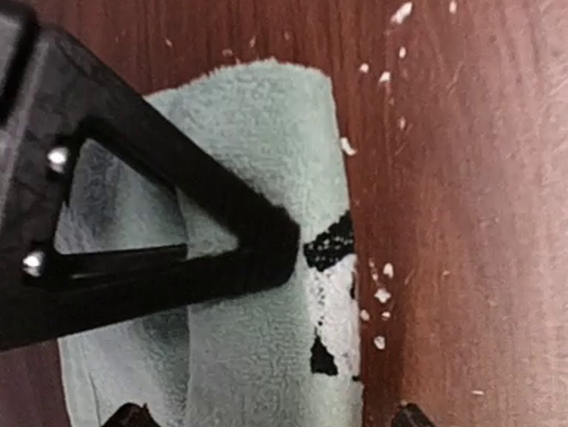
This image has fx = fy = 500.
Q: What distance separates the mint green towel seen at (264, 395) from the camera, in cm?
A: The camera is 13.5 cm from the mint green towel seen at (264, 395).
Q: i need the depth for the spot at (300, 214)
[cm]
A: Estimated at 13.6 cm.
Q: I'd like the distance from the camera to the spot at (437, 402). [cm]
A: That's 14.5 cm.
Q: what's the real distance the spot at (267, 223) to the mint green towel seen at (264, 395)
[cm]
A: Close to 5.0 cm.
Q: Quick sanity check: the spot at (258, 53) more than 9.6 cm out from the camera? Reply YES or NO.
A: YES
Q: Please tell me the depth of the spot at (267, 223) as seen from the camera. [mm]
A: About 124 mm from the camera.
